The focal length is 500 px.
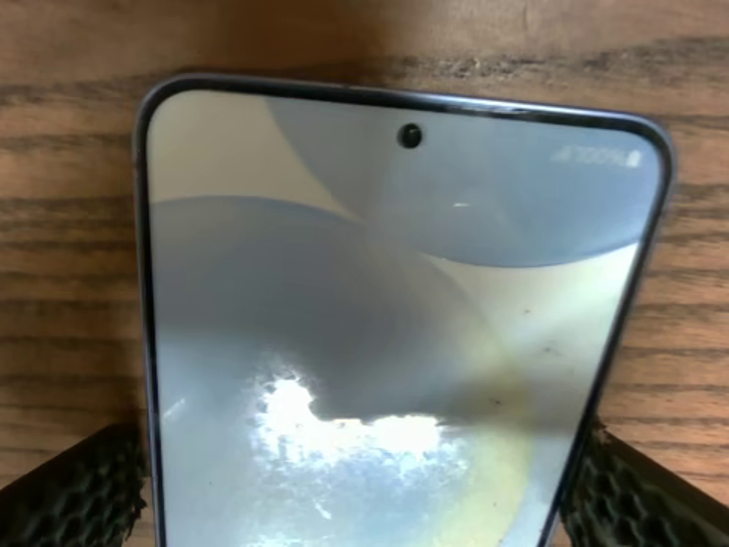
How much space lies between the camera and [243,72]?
7.0 centimetres

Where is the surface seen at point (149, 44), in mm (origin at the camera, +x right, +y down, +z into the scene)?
(-30, -32, 68)

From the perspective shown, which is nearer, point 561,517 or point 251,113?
point 251,113

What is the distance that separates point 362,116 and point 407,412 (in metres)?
0.047

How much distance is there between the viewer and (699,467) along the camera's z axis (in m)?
0.102

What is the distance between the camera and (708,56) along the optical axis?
0.241 feet

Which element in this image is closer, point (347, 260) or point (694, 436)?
point (347, 260)

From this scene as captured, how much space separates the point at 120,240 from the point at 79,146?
0.015 meters

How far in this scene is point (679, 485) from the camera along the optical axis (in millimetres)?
70

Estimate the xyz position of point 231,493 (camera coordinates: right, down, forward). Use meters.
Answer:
(-0.024, 0.040, 0.087)

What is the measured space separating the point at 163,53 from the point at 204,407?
55mm

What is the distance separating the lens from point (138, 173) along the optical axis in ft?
0.237

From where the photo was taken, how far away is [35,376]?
85 mm

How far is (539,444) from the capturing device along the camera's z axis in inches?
3.31

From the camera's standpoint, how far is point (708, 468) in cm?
10.2

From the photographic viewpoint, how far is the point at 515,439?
0.274ft

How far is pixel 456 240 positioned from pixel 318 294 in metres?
0.021

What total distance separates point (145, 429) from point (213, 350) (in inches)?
1.04

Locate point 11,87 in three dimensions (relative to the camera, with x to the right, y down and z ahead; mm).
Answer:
(-52, -27, 68)
